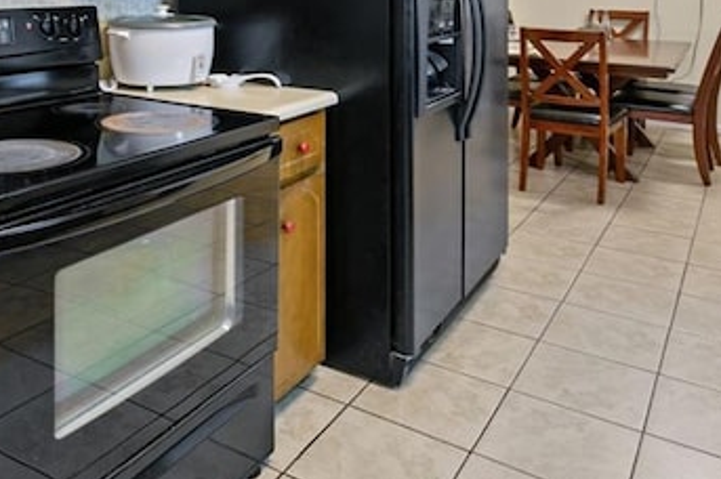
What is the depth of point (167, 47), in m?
2.17
